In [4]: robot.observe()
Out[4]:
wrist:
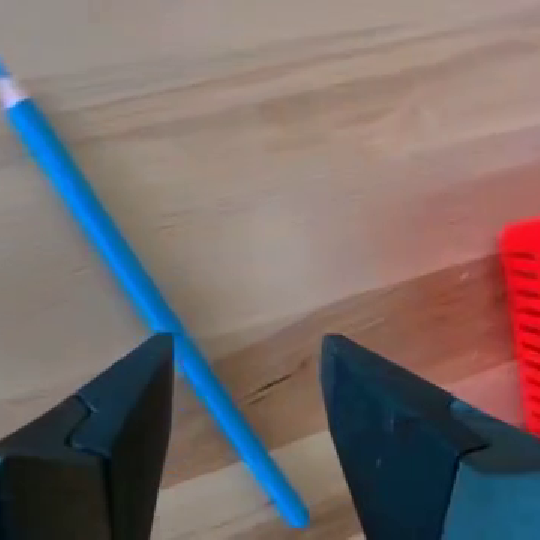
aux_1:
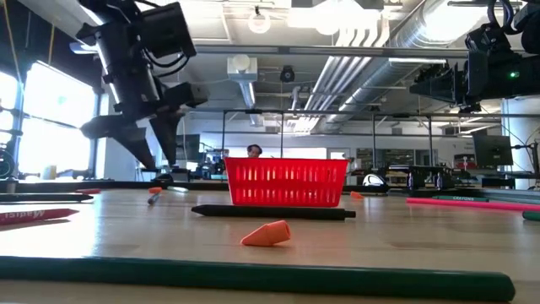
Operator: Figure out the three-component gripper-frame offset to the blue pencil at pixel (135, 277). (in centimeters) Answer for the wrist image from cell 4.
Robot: 3.3 cm left; 0.5 cm up; 3.8 cm forward
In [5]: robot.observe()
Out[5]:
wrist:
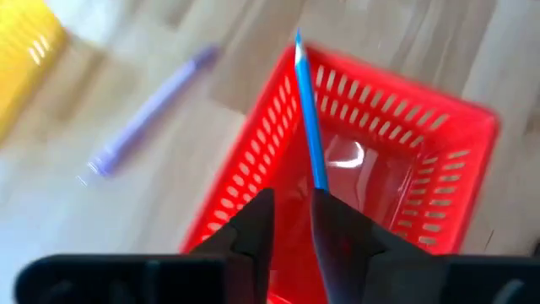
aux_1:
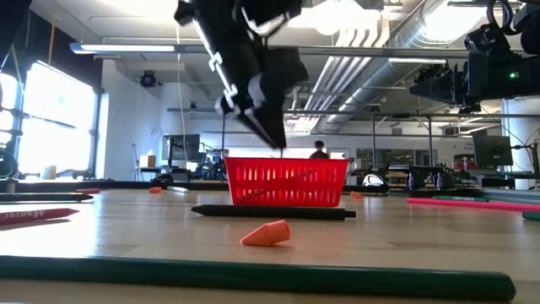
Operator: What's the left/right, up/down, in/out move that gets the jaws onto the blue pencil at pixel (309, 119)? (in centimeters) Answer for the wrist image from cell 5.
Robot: 1.0 cm right; 2.3 cm up; 4.9 cm forward
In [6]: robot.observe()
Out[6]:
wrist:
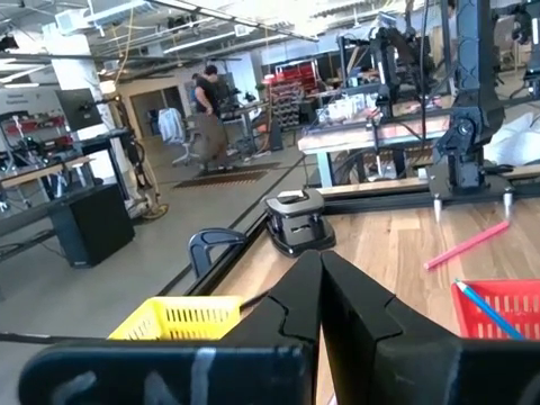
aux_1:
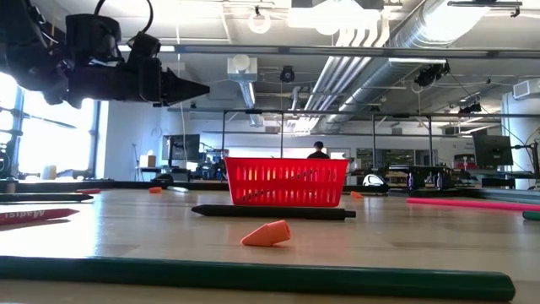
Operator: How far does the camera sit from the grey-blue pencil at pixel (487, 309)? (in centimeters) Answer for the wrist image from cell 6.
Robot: about 29.4 cm
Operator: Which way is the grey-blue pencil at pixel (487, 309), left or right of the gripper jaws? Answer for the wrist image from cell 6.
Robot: right
